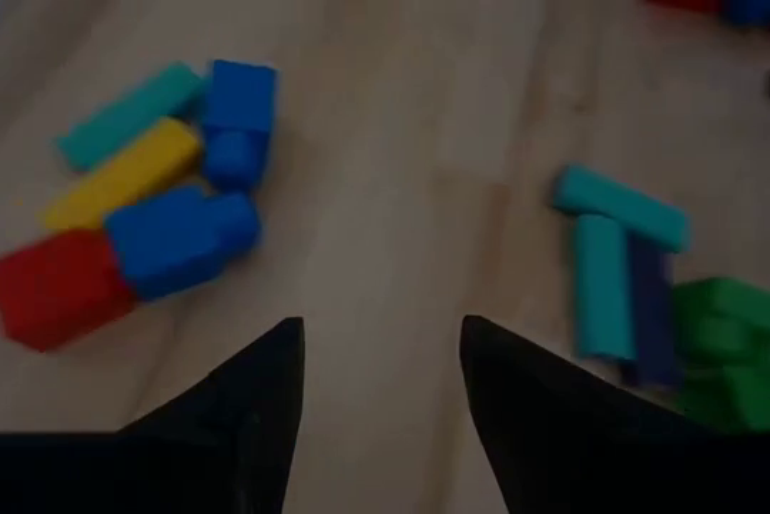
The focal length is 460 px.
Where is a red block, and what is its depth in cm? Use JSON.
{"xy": [59, 290], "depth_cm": 17.4}
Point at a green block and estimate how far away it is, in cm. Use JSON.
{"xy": [720, 294], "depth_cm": 22.4}
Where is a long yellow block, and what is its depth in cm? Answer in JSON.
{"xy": [150, 163], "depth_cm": 21.5}
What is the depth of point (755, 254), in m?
0.28
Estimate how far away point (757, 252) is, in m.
0.28
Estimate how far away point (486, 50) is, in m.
0.30
